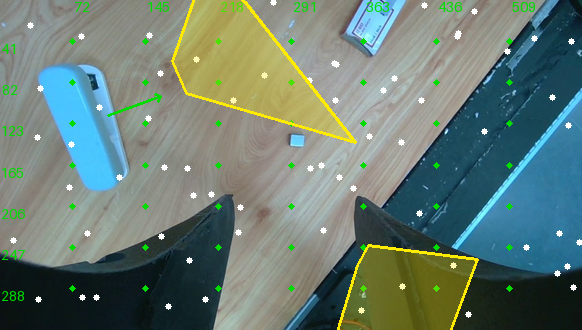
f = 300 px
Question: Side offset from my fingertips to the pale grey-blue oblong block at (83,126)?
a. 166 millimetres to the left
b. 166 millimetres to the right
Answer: a

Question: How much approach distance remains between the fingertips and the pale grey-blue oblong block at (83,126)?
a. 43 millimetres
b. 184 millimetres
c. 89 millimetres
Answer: c

